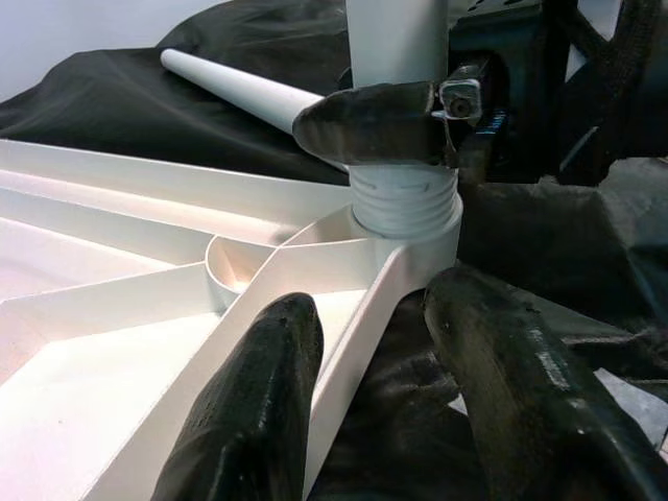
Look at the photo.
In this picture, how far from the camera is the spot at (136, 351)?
Roughly 18.9 cm.
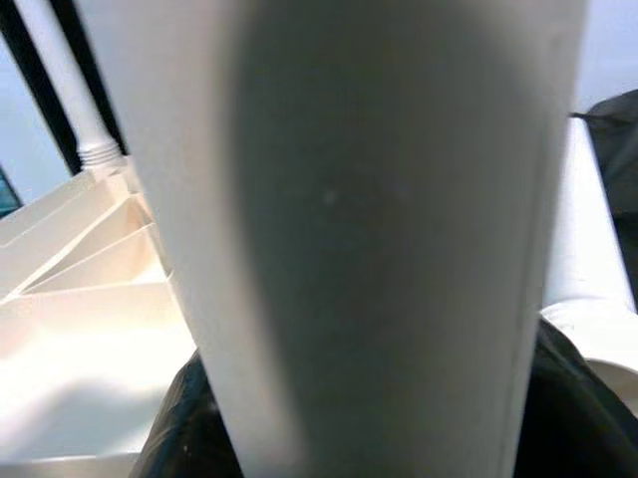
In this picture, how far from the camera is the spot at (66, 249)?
Roughly 28.5 cm.
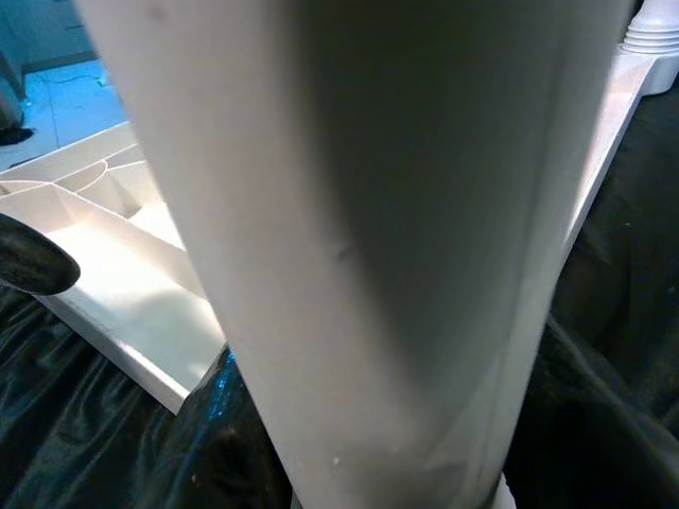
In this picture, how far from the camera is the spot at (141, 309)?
Roughly 22.8 cm.
